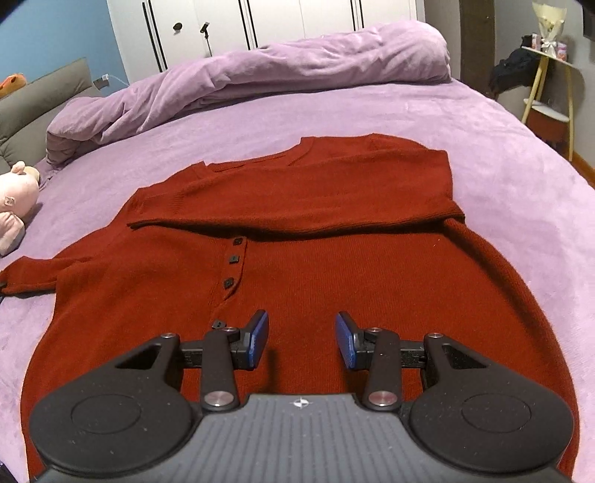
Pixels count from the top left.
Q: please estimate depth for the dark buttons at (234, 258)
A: About 25 cm.
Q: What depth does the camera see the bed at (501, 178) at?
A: About 28 cm.
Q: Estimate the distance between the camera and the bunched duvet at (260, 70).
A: About 67 cm.
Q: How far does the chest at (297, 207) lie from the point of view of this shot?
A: About 28 cm.
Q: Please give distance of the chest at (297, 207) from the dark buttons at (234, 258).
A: About 9 cm.
